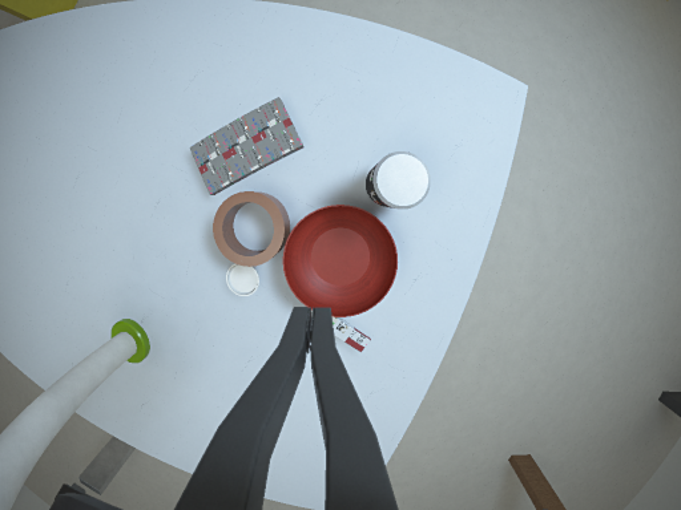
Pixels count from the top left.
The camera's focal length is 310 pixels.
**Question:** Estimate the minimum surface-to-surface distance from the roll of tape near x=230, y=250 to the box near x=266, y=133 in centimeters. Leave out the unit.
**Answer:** 2.2

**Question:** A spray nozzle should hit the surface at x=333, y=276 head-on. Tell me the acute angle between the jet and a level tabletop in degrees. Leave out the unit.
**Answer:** 89

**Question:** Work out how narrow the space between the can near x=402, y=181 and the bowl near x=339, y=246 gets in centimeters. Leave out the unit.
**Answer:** 1.7

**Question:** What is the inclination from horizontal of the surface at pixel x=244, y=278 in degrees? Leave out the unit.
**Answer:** 0

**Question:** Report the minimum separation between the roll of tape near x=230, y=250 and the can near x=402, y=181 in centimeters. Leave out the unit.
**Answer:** 12.2

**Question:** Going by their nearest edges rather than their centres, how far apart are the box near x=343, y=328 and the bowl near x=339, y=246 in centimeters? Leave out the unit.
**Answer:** 2.3

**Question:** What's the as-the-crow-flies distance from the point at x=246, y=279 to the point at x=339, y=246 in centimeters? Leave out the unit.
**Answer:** 15.7

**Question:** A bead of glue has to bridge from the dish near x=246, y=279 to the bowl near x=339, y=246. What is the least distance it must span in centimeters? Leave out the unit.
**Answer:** 5.8

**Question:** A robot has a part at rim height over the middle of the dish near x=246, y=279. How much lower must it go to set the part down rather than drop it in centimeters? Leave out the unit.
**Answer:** 0.7

